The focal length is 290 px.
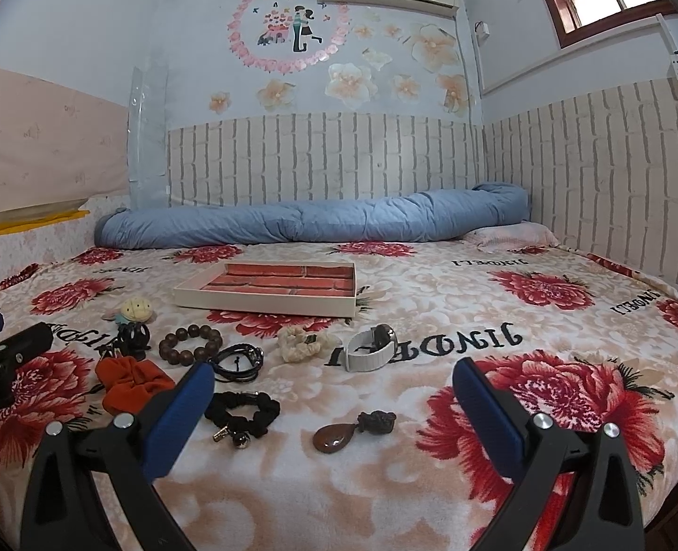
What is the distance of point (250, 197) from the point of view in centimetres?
145.3

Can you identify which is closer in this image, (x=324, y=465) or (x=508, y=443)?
(x=508, y=443)

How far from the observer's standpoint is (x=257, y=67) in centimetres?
124.7

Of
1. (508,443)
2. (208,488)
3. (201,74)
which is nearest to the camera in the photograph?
(508,443)

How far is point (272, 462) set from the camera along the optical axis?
0.574 feet

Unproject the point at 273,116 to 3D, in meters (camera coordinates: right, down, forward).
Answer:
(-0.343, -0.842, 1.343)

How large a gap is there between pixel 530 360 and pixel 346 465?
262mm

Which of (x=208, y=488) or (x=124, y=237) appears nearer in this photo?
(x=208, y=488)

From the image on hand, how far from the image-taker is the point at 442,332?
391 mm

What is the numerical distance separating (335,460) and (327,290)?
41.1 centimetres

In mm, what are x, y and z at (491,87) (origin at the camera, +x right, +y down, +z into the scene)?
(879, -1072, 1224)

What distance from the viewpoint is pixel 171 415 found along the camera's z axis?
0.232 ft

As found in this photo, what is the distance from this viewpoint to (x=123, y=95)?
104.1 centimetres

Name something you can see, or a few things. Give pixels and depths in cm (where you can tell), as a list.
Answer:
- black scrunchie (243,411): 23.2 cm
- cream scrunchie (300,343): 35.9 cm
- white-strap watch (371,344)
- brown pendant (333,437): 20.4 cm

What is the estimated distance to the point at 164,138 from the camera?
1.298m

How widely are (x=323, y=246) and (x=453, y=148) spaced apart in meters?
1.024

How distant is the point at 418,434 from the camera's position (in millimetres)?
204

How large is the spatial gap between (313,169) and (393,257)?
83.0 cm
